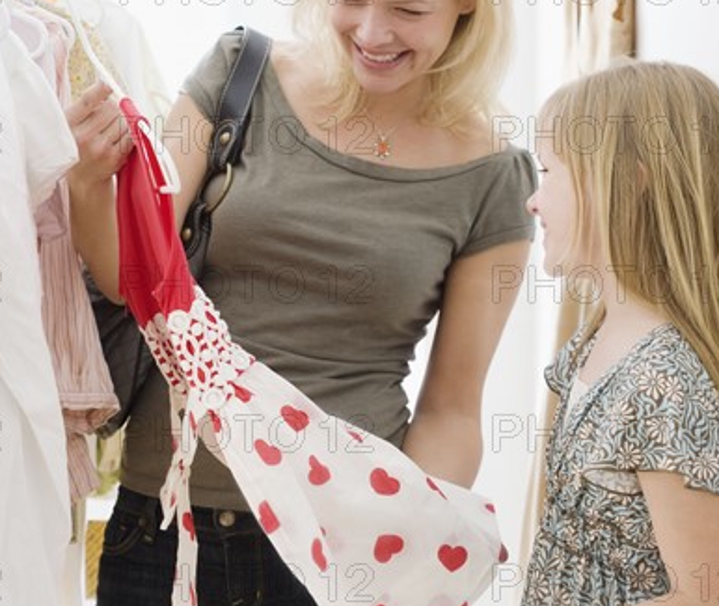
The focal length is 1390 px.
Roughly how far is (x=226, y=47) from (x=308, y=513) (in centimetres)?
47

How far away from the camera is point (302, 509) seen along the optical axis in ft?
4.11

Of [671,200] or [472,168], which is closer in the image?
[671,200]

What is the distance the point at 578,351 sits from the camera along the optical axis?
1310 millimetres

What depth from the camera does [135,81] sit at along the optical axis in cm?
174

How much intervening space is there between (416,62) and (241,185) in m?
0.21

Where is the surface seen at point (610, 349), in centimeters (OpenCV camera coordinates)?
(22, 4, 123)

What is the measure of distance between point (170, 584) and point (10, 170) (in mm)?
428

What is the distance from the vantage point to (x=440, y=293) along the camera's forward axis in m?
1.43

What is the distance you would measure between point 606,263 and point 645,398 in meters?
0.15

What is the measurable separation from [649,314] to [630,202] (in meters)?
0.10

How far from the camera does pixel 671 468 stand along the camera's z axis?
1088 millimetres

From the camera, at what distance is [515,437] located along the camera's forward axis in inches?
99.9

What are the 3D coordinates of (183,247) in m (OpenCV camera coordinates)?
(-0.17, -0.05, 1.34)

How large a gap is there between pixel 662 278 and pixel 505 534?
1493 millimetres

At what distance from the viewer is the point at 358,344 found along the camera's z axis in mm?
1388

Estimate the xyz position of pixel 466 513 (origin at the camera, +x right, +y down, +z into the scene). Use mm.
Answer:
(101, 199, 1328)

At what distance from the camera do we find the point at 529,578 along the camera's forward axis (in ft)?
4.22

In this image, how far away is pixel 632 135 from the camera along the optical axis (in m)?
1.20
